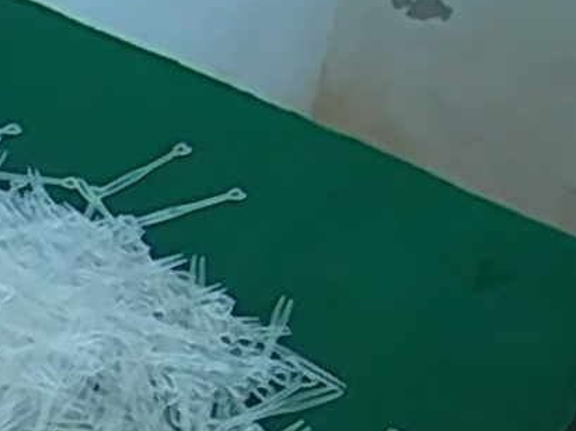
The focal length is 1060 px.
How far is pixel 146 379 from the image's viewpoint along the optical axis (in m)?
0.526

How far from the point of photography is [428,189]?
0.744 m

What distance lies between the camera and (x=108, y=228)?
62.0 centimetres

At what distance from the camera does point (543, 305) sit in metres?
0.652

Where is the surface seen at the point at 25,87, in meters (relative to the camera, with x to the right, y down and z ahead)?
(-0.213, -0.105, 0.858)

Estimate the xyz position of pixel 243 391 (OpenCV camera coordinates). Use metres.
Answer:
(-0.023, 0.091, 0.547)

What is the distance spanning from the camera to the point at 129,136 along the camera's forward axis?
2.706 ft

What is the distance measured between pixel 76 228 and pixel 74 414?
140 mm

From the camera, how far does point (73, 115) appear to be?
844 mm

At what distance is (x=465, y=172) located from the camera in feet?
6.447

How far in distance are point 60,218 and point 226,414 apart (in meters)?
0.162

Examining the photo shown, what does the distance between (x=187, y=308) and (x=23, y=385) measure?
0.118 meters

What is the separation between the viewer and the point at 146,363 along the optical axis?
531 mm

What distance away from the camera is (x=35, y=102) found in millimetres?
857

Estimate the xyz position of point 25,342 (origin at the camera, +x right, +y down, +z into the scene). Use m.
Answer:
(-0.129, 0.062, 0.509)
